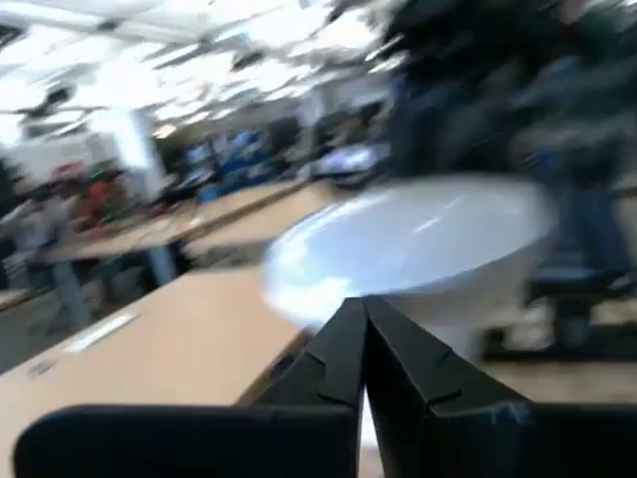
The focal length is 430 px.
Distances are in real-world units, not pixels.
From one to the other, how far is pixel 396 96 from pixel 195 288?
1.239m

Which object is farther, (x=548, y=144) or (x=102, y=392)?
(x=102, y=392)

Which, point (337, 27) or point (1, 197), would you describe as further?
point (337, 27)

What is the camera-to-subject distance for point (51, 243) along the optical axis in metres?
3.167

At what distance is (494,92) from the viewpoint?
0.220 meters

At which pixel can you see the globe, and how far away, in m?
(412, 255), 0.138 m

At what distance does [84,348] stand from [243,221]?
64.15 inches

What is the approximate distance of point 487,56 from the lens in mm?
221

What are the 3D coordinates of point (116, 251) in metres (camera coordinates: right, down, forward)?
(-1.124, 0.070, 2.407)

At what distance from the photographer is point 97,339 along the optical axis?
1.134 metres

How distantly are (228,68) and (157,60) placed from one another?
804 mm

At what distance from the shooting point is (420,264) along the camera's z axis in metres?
0.133

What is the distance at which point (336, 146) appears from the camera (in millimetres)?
282

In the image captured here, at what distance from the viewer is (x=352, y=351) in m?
0.074

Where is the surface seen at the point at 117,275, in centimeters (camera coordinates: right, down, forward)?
(-152.6, 27.7, 328.6)

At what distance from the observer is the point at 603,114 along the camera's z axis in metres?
0.206

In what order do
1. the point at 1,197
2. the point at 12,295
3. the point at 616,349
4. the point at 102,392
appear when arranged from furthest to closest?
the point at 1,197
the point at 12,295
the point at 102,392
the point at 616,349

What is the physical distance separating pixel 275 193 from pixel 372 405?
3.271 m
